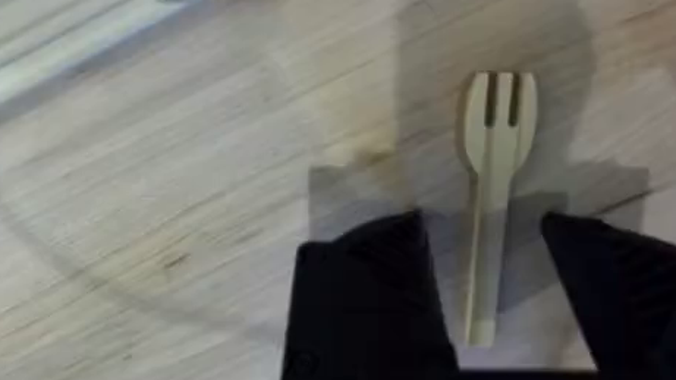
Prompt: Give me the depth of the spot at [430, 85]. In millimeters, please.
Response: Approx. 189 millimeters.

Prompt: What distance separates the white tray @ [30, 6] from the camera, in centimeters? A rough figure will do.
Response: Approx. 17 centimeters.

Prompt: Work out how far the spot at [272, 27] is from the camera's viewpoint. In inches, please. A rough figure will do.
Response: Approx. 7 inches.

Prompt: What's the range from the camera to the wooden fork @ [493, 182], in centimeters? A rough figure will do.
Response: Approx. 20 centimeters.

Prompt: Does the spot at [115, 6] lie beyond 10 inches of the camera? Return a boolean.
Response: False

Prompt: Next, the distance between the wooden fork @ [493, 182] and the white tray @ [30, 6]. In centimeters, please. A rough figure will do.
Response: Approx. 17 centimeters.

